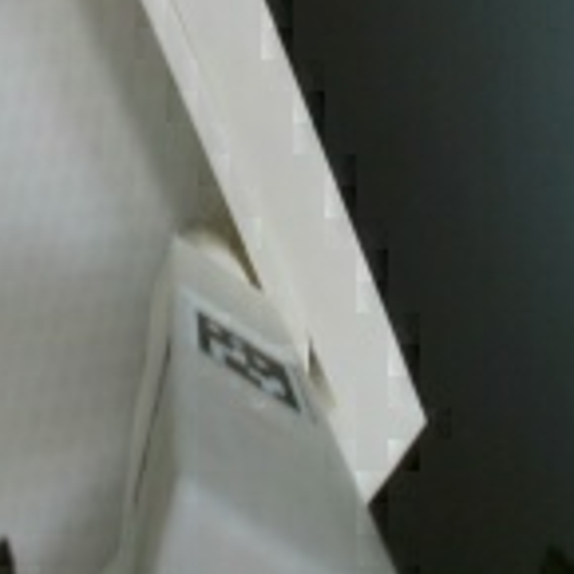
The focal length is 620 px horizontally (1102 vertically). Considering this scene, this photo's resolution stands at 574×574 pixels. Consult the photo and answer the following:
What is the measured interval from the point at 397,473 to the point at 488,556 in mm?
39

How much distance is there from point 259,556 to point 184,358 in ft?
0.110

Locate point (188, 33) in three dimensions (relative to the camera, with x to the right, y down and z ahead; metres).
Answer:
(-0.026, -0.038, 0.165)

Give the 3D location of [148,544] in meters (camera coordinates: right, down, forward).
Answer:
(-0.017, 0.018, 0.076)

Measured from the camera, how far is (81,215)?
0.190 meters

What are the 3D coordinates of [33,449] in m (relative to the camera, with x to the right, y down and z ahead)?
(-0.081, 0.029, 0.195)

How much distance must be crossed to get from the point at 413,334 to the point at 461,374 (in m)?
0.019

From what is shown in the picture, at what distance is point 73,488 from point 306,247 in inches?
3.49

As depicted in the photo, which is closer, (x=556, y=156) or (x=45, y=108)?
(x=45, y=108)

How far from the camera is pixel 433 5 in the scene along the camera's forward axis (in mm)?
207

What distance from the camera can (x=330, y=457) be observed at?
0.102m

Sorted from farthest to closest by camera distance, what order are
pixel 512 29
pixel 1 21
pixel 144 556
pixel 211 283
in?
pixel 512 29 > pixel 1 21 > pixel 211 283 > pixel 144 556

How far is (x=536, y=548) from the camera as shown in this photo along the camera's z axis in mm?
234

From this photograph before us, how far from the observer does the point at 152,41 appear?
0.189 meters

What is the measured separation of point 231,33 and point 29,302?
81mm

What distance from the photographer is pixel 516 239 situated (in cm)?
22.0

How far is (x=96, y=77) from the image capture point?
187mm

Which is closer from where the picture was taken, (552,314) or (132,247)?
(132,247)

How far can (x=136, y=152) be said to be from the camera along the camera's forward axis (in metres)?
0.192

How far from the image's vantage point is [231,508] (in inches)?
2.75

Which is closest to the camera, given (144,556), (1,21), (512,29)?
(144,556)

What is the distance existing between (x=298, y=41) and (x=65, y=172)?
3.02 inches

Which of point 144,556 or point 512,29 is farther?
point 512,29
